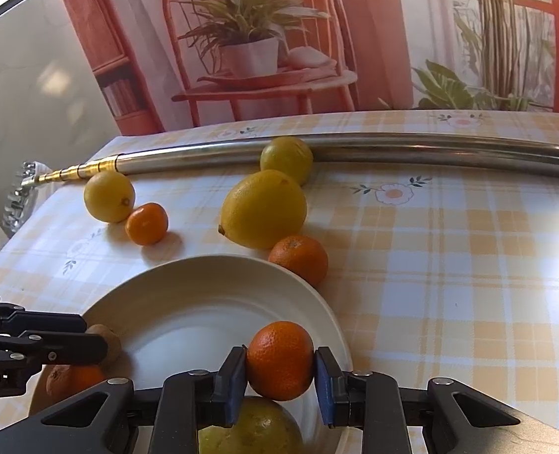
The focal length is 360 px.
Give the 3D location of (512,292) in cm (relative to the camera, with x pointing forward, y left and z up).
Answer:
(19.2, -14.2, -3.6)

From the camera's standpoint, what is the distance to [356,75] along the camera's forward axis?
0.70 metres

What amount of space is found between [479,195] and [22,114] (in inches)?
56.16

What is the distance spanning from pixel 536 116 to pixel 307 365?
428mm

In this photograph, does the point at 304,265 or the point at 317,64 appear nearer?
the point at 304,265

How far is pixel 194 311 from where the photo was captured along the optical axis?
239 millimetres

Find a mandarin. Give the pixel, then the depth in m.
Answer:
(279,359), 0.125 m

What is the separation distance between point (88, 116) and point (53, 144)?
0.18 meters

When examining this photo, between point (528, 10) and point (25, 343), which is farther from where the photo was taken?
point (528, 10)

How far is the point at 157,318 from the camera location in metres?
0.24

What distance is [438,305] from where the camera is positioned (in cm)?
20.2

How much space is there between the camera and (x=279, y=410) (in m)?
0.12

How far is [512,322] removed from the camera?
0.18m

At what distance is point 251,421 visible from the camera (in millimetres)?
117

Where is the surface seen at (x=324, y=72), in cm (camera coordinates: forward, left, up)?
(71.8, -9.2, 32.2)

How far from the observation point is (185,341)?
223 millimetres

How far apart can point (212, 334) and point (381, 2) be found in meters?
0.64

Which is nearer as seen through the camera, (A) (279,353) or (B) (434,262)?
(A) (279,353)

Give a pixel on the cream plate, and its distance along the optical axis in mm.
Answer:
(198,291), 244 mm
